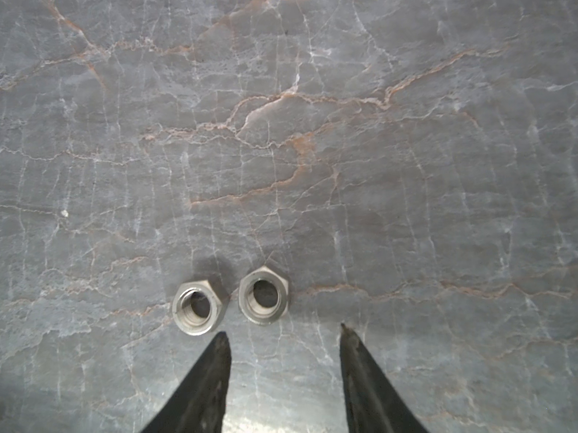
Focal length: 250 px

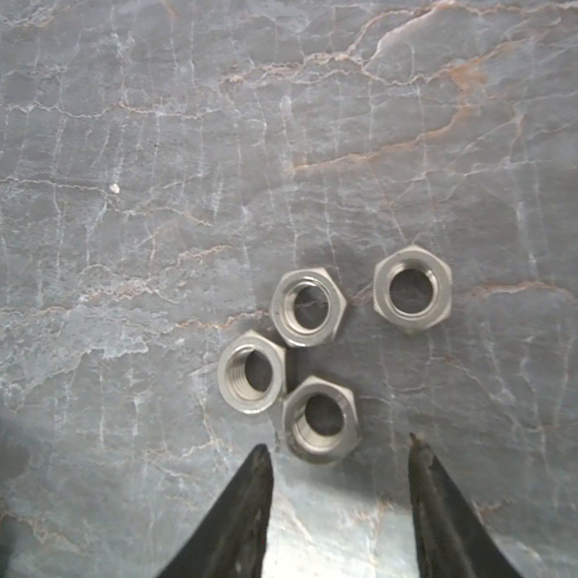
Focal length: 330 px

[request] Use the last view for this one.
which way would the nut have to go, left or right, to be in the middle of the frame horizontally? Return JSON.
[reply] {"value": "left"}
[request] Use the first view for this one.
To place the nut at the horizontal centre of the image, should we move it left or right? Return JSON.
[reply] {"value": "right"}
